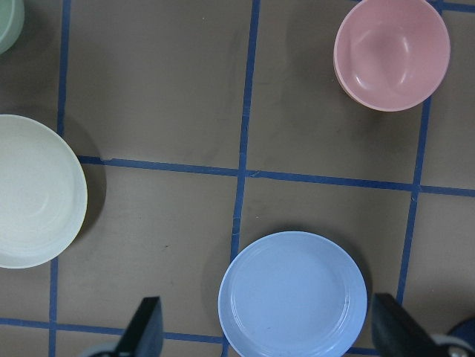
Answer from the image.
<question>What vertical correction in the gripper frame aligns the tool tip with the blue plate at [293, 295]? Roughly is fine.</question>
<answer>Down 0.14 meters.</answer>
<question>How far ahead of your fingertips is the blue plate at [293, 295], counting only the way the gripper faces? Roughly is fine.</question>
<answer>0.31 meters.</answer>
